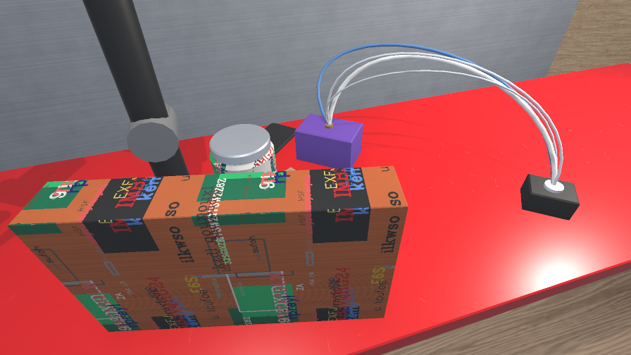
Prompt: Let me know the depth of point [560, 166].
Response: roughly 0.475 metres

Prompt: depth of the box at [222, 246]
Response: roughly 0.286 metres

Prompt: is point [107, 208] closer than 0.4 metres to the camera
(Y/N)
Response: Y

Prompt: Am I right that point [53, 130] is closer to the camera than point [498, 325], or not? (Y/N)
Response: Y

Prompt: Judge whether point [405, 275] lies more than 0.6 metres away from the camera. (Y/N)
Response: N

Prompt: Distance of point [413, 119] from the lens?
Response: roughly 0.733 metres

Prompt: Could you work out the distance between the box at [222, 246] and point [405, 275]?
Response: roughly 0.255 metres

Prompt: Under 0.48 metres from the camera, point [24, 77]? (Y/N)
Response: N

